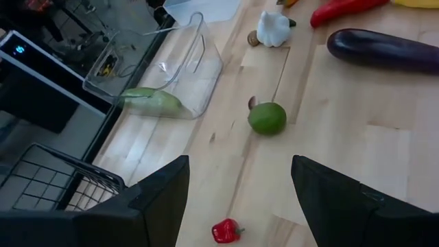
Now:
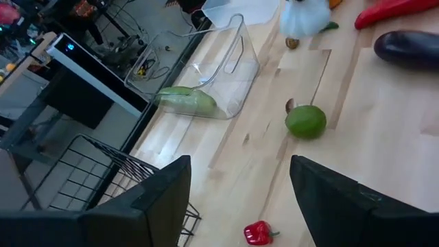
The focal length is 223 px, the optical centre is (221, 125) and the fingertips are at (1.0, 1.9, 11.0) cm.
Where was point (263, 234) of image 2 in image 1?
[229, 232]
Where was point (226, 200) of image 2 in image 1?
[194, 201]
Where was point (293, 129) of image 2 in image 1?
[255, 126]
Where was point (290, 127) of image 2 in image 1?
[253, 125]
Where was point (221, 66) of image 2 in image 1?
[182, 66]
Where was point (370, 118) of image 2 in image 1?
[325, 112]
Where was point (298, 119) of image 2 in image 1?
[260, 116]
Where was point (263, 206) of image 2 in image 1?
[229, 204]
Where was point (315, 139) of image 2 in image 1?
[276, 135]
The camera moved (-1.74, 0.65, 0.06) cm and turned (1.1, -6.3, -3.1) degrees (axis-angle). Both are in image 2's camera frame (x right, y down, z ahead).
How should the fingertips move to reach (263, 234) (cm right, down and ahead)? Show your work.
In image 1: (229, 232)
Lens distortion: small
With the camera's turn undone = (229, 232) rotated by (-1.1, 6.3, 3.1) degrees = (248, 239)
Parallax in x = 248 - 263 = -15 px
Pixels from centre = 248 - 221 = 27 px
Depth = (focal length * move right - pixels from centre * move ahead) / parallax = (223 * (-1.74) - 27 * 0.06) / (-15) = (-388.02 - 1.62) / (-15) = -389.64 / (-15) = 26.0 cm
Right of the camera: about 4.9 cm
Down from the camera: about 12.9 cm
From the fingertips = (right, down, depth) - fingertips = (4.9, 12.9, 26.0) - (1.0, 1.9, 11.0) = (3.9, 11.0, 15.0) cm
Between the fingers? no
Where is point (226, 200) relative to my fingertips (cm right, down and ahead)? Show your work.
In image 1: (194, 201)
Lens distortion: small
With the camera's turn undone = (194, 201) rotated by (-1.1, 6.3, 3.1) degrees = (214, 204)
Parallax in x = 214 - 226 = -12 px
Pixels from centre = 214 - 221 = -7 px
Depth = (focal length * move right - pixels from centre * move ahead) / parallax = (223 * (-1.74) - (-7) * 0.06) / (-12) = (-388.02 - (-0.42)) / (-12) = -387.6 / (-12) = 32.3 cm
Right of the camera = (x - centre x) * depth / focal length = (226 - 221) * 32.3 / 223 = 0.7 cm
Down from the camera = (y - centre y) * depth / focal length = (200 - 125) * 32.3 / 223 = 10.9 cm
From the fingertips = (right, down, depth) - fingertips = (0.7, 10.9, 32.3) - (1.0, 1.9, 11.0) = (-0.3, 9.0, 21.3) cm
Between the fingers? no
